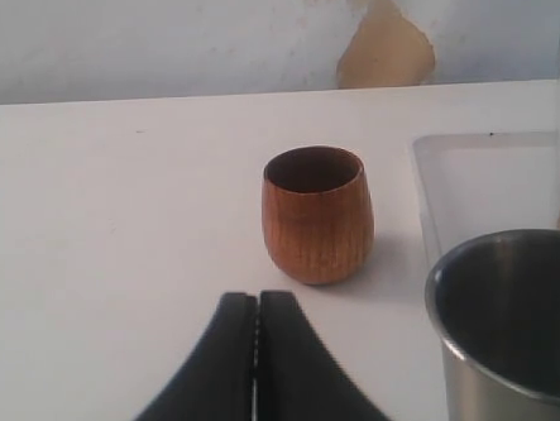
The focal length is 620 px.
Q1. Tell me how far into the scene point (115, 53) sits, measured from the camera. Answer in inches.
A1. 29.8 in.

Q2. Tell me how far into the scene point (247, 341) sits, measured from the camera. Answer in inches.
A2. 3.8 in.

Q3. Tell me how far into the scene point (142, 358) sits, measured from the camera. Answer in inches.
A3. 15.0 in.

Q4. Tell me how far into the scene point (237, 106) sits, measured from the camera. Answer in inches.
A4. 27.9 in.

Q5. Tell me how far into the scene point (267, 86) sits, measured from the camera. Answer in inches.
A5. 29.9 in.

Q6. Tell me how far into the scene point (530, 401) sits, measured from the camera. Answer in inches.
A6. 8.1 in.

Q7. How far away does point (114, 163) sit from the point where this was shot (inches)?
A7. 23.8 in.

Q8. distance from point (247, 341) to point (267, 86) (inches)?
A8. 27.0 in.

